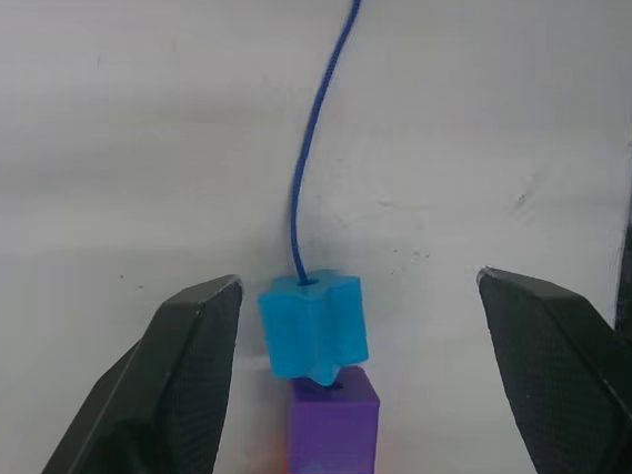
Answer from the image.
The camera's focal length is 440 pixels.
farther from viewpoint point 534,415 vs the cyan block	The cyan block
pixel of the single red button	Single red button not found
